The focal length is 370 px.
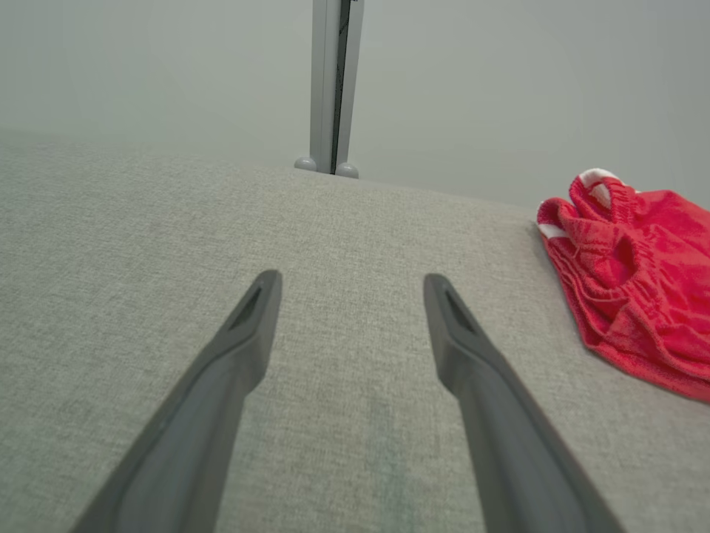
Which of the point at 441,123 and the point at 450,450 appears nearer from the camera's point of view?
the point at 450,450

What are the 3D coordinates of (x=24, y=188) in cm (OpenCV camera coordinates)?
(-21.8, -5.1, 23.1)

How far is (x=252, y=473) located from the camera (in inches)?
4.66

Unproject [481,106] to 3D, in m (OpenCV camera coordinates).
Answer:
(0.176, -0.222, 0.495)

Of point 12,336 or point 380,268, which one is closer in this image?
point 12,336

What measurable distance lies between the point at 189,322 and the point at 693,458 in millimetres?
218

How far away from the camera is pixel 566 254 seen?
0.218m

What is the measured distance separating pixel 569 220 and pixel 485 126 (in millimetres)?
354

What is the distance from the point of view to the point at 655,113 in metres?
0.460

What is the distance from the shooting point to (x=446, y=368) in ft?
0.279

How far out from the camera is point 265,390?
0.140 m

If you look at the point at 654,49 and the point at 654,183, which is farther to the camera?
the point at 654,183

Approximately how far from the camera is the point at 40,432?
4.69 inches

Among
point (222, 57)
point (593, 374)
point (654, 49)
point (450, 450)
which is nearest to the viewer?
point (450, 450)

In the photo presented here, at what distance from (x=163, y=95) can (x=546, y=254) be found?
1.950 feet

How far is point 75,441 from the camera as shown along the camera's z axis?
4.67 inches

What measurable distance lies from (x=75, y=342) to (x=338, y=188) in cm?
19.8

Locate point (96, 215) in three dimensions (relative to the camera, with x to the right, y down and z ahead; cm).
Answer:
(-15.5, -3.1, 21.4)

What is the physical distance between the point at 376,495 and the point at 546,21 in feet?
1.740

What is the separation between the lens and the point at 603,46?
0.427m

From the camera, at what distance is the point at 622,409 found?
15.3cm

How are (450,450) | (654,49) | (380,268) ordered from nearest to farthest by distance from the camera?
(450,450), (380,268), (654,49)

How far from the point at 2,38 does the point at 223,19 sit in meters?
0.391
